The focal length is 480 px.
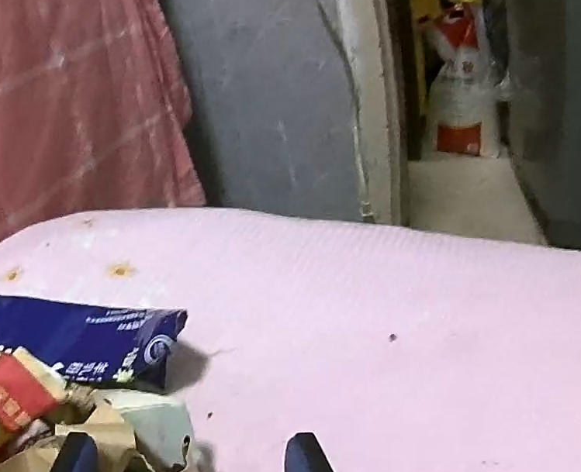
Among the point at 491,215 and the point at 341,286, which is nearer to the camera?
the point at 341,286

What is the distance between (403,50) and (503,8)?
1.230 feet

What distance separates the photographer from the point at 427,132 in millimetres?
1499

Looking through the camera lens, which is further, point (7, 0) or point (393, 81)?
point (393, 81)

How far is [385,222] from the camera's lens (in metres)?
0.701

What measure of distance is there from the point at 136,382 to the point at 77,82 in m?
0.342

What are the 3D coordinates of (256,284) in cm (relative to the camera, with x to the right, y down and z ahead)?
(-1.6, 2.2, 22.1)

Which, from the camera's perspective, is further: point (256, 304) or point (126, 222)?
point (126, 222)

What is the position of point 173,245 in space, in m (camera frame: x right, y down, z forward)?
(-0.063, 0.005, 0.252)

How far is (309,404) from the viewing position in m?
0.159

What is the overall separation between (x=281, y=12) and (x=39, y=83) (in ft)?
1.060

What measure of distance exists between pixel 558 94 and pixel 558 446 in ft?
3.138

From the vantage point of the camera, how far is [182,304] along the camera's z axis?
0.213 metres

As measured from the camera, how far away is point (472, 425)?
0.141 meters

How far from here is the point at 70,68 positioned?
39.3cm

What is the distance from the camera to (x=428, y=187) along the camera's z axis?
1334 millimetres

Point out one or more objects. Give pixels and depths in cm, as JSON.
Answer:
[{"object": "blue wrapper", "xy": [80, 338], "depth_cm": 18.8}]

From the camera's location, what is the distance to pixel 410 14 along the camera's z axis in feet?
4.217
